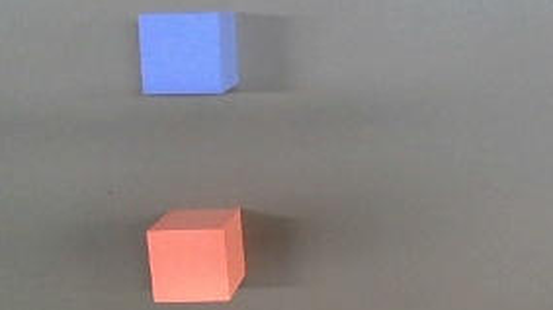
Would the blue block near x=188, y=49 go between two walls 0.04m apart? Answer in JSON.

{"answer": false}

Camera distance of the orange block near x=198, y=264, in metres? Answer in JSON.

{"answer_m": 0.598}

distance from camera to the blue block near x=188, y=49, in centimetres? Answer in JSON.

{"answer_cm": 56.3}

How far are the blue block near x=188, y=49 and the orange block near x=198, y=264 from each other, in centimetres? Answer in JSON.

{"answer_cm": 16.9}

